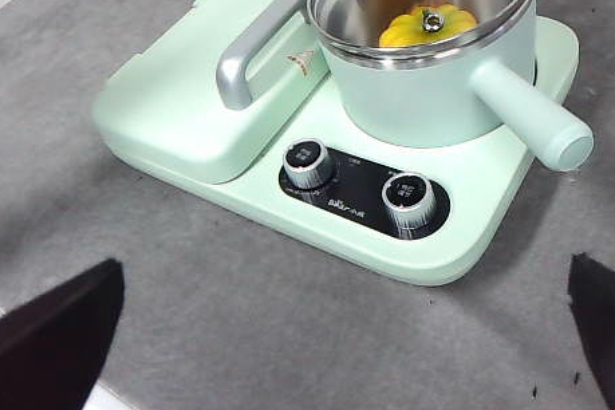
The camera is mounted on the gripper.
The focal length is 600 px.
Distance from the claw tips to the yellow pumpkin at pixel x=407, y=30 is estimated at 13.4 inches.
